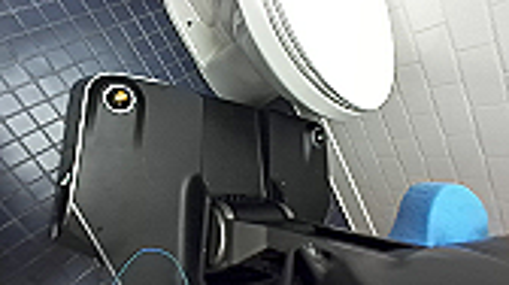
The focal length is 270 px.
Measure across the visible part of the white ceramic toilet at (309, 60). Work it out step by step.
Physical size ≈ 57.5 cm
Edge pixels: (198, 60), (392, 60)
Apparent size = 392 - 198 = 194 px
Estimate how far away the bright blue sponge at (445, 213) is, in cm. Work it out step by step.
Physical size ≈ 13.9 cm
Edge pixels: (398, 213), (486, 213)
Apparent size = 486 - 398 = 88 px
Distance = focal length * physical size / apparent size = 270 * 13.9 / 88 = 42.6 cm
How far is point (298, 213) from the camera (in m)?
0.716
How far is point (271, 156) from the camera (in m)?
0.697
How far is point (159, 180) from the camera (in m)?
0.519
